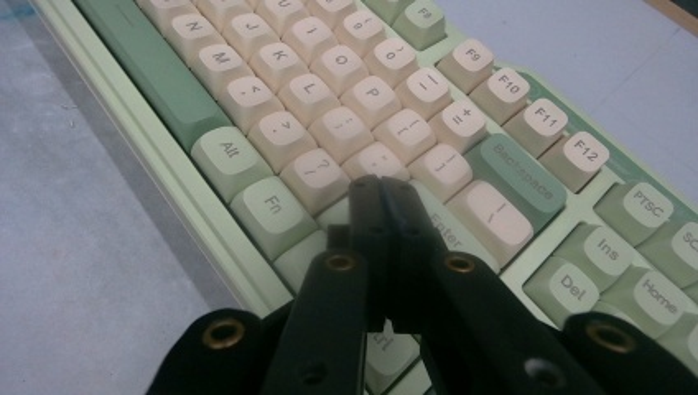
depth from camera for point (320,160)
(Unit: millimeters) It's 115 millimeters away.
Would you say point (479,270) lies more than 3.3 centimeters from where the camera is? yes
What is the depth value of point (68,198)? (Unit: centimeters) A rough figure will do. Somewhere near 12 centimeters.
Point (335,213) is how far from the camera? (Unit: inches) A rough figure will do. Around 4 inches.
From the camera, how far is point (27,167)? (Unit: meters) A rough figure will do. Approximately 0.13 meters.
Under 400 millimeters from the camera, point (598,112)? yes
